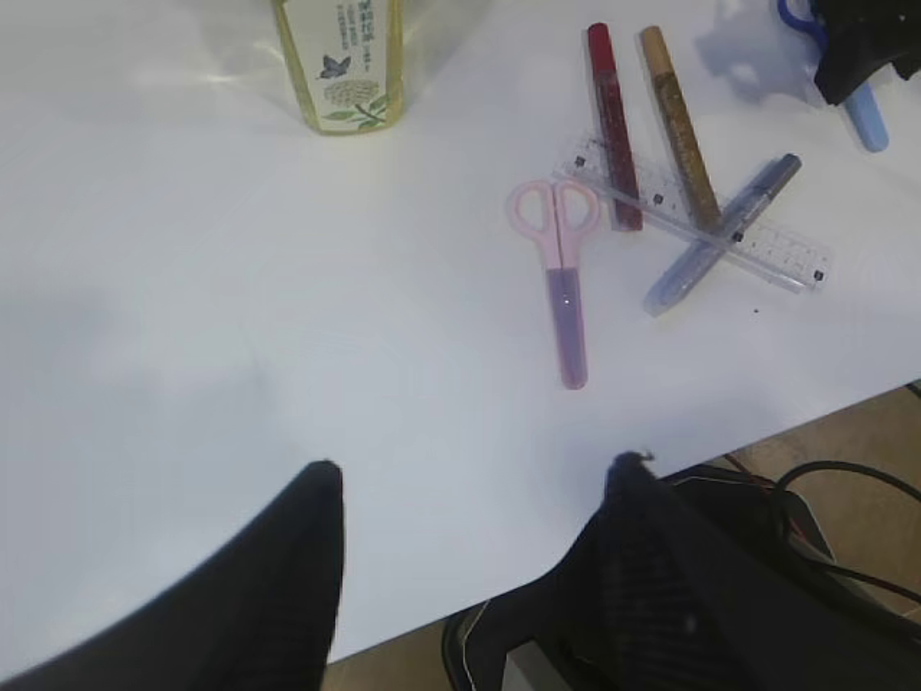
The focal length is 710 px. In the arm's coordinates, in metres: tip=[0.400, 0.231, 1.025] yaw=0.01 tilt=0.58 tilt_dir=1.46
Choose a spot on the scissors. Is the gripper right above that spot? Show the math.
Scissors: at (557, 238)
Going straight down, the gripper lands at: (430, 481)
Gap right in the picture ≈ 0.072 m
Gap up in the picture ≈ 0.138 m
Picture right, in the arm's axes = (cos(yaw), sin(yaw)) = (cos(0.01), sin(0.01)) = (1.000, 0.010)
Picture up, in the arm's axes = (-sin(yaw), cos(yaw)) = (-0.010, 1.000)
Move = gap right × picture right + gap up × picture up = 0.072 × (1.000, 0.010) + 0.138 × (-0.010, 1.000) = (0.071, 0.139) m
Target = tip + move = (0.400, 0.231) + (0.071, 0.139) = (0.471, 0.370) m
Length of the move = √(0.071² + 0.139²) = 0.156 m
Lined up (within 0.02 m)? 0.156 ≥ 0.02, so no
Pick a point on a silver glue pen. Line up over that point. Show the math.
Silver glue pen: at (756, 197)
Going straight down, the gripper lands at: (430, 481)
Gap right in the picture ≈ 0.188 m
Gap up in the picture ≈ 0.163 m
Picture right, in the arm's axes = (cos(yaw), sin(yaw)) = (cos(0.01), sin(0.01)) = (1.000, 0.010)
Picture up, in the arm's axes = (-sin(yaw), cos(yaw)) = (-0.010, 1.000)
Move = gap right × picture right + gap up × picture up = 0.188 × (1.000, 0.010) + 0.163 × (-0.010, 1.000) = (0.186, 0.165) m
Target = tip + move = (0.400, 0.231) + (0.186, 0.165) = (0.586, 0.396) m
Length of the move = √(0.186² + 0.165²) = 0.249 m
Lined up to begin with (within 0.02 m)? 0.249 ≥ 0.02, so no
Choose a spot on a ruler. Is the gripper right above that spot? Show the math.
Ruler: at (779, 255)
Going straight down, the gripper lands at: (430, 481)
Gap right in the picture ≈ 0.200 m
Gap up in the picture ≈ 0.129 m
Picture right, in the arm's axes = (cos(yaw), sin(yaw)) = (cos(0.01), sin(0.01)) = (1.000, 0.010)
Picture up, in the arm's axes = (-sin(yaw), cos(yaw)) = (-0.010, 1.000)
Move = gap right × picture right + gap up × picture up = 0.200 × (1.000, 0.010) + 0.129 × (-0.010, 1.000) = (0.199, 0.131) m
Target = tip + move = (0.400, 0.231) + (0.199, 0.131) = (0.599, 0.362) m
Length of the move = √(0.199² + 0.131²) = 0.238 m
Lined up (within 0.02 m)? 0.238 ≥ 0.02, so no
